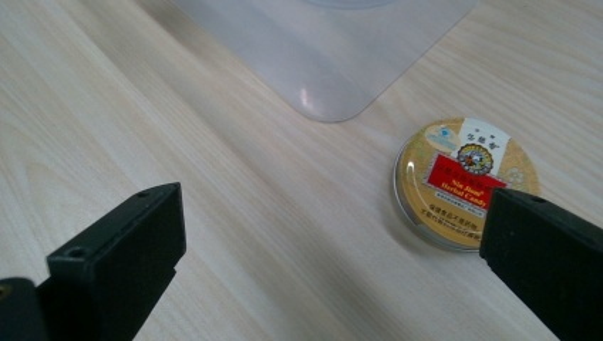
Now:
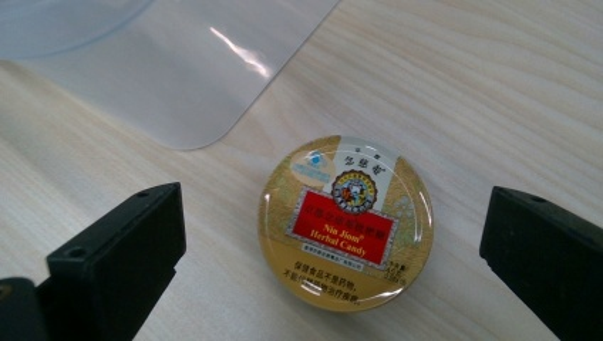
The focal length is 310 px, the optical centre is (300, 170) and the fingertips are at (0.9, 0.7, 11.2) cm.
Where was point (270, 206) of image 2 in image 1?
[410, 162]
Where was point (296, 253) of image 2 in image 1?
[431, 198]
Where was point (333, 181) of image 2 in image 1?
[458, 149]
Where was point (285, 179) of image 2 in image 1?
[421, 143]
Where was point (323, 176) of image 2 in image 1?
[451, 145]
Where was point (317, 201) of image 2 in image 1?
[446, 162]
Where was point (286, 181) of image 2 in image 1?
[422, 144]
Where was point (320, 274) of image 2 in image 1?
[450, 216]
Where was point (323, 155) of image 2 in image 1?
[450, 130]
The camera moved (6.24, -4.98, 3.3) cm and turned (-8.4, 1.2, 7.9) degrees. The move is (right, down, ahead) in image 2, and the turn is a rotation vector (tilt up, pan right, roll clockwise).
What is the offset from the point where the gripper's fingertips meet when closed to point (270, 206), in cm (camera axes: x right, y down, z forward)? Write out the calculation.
Match in image 1: (410, 162)
Lens distortion: small
Without the rotation = (410, 162) rotated by (8.4, -1.2, -7.9) degrees = (399, 101)
Parallax in x = 399 − 270 = 129 px
Pixels from centre = 399 − 300 = 99 px
Depth = (focal length × move right − pixels from centre × move ahead) ÷ parallax = (310 × 6.24 − 99 × 3.3) ÷ 129 = (1934.4 − 326.7) ÷ 129 = 1607.7 ÷ 129 = 12.5 cm
Right of the camera = (x − centre x) × depth ÷ focal length = (270 − 300) × 12.5 ÷ 310 = -1.2 cm
Down from the camera = (y − centre y) × depth ÷ focal length = (206 − 170) × 12.5 ÷ 310 = 1.5 cm
From the fingertips = (right, down, depth) − fingertips = (-1.2, 1.5, 12.5) − (0.9, 0.7, 11.2) = (-2.1, 0.8, 1.3) cm
Is that point where the fingertips would close? maybe
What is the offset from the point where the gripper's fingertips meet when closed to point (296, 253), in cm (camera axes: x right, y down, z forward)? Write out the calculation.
Match in image 1: (431, 198)
Lens distortion: small
Without the rotation = (431, 198) rotated by (8.4, -1.2, -7.9) degrees = (423, 135)
Parallax in x = 423 − 296 = 127 px
Pixels from centre = 423 − 300 = 123 px
Depth = (focal length × move right − pixels from centre × move ahead) ÷ parallax = (310 × 6.24 − 123 × 3.3) ÷ 127 = (1934.4 − 405.9) ÷ 127 = 1528.5 ÷ 127 = 12.0 cm
Right of the camera = (x − centre x) × depth ÷ focal length = (296 − 300) × 12.0 ÷ 310 = -0.2 cm
Down from the camera = (y − centre y) × depth ÷ focal length = (253 − 170) × 12.0 ÷ 310 = 3.2 cm
From the fingertips = (right, down, depth) − fingertips = (-0.2, 3.2, 12.0) − (0.9, 0.7, 11.2) = (-1.1, 2.5, 0.8) cm
Is that point where the fingertips would close? no
